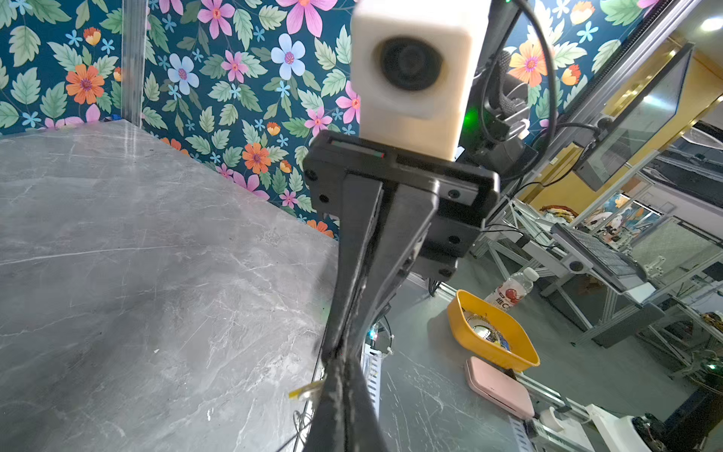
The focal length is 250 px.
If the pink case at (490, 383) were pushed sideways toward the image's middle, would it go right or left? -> left
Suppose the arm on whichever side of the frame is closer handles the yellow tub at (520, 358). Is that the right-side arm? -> yes
